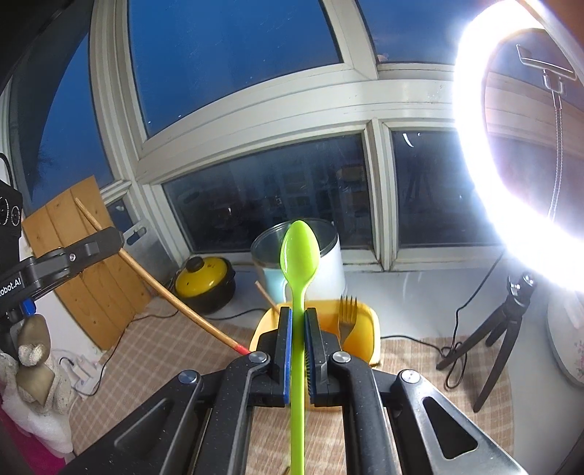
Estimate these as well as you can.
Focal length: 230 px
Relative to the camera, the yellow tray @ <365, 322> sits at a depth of ten inches.
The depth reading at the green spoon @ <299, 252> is five inches.
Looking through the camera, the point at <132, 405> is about twelve inches away.
